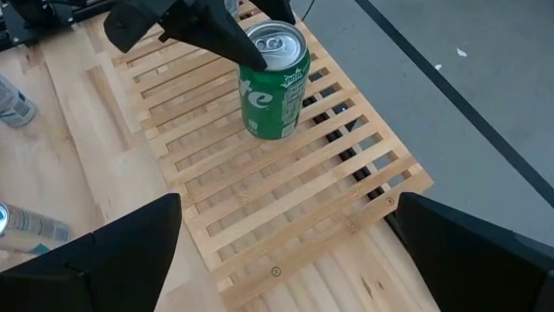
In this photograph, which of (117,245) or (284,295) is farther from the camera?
(284,295)

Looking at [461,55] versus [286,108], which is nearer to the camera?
[286,108]

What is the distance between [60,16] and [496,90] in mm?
1829

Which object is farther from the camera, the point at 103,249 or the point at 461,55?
the point at 461,55

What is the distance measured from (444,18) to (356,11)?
19.22 inches

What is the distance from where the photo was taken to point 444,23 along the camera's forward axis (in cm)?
179.7

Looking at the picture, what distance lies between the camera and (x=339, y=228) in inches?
13.16

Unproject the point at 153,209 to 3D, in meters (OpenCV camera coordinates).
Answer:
(-0.035, 0.015, 0.091)

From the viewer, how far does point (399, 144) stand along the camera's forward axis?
377mm

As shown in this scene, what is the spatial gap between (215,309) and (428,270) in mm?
420

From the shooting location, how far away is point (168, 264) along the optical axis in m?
0.096

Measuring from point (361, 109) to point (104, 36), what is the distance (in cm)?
54.9

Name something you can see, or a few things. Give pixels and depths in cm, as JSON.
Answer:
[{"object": "green aluminium soda can", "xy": [274, 82], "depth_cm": 26.5}]

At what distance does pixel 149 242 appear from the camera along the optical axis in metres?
0.082

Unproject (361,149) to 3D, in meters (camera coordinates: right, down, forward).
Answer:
(0.098, -0.008, 0.380)

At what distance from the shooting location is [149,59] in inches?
16.11

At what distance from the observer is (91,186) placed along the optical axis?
512 mm

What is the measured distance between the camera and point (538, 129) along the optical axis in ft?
5.064
